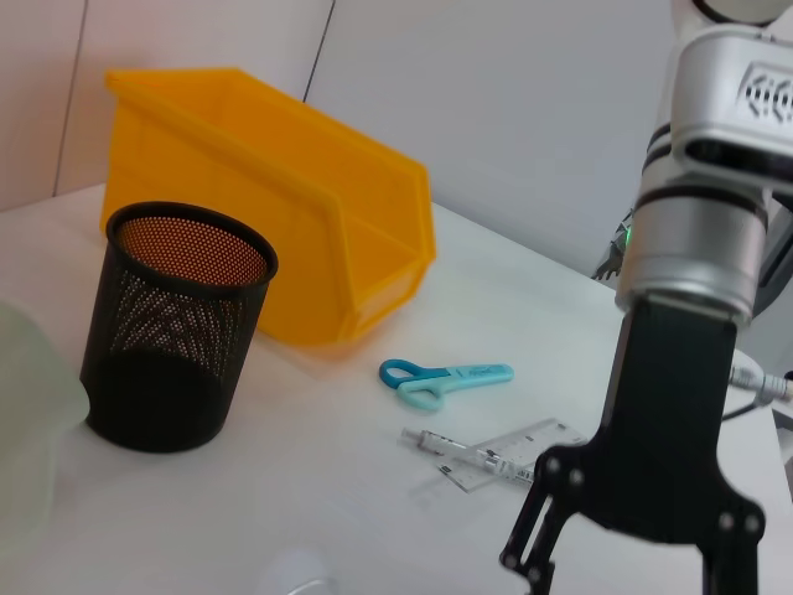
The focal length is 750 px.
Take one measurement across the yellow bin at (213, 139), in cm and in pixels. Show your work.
Actual size ≈ 24.0 cm
Opposite edges: (114, 129), (417, 287)
Size in the image = √((417 − 114)² + (287 − 129)²) = 342 px
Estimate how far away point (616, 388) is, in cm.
30.3
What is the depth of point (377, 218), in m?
0.583
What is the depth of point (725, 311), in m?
0.304
